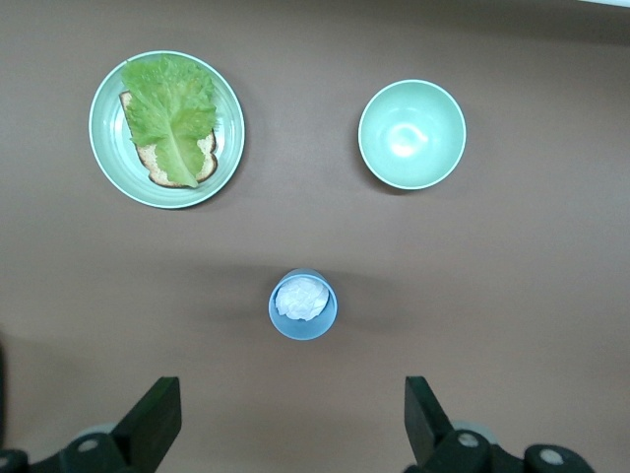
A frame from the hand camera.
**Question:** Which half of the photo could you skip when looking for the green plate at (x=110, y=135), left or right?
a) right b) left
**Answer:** a)

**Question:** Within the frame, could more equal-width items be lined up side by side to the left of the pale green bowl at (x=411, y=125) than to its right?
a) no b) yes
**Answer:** b)

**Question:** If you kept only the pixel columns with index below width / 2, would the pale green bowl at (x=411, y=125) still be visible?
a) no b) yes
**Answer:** a)

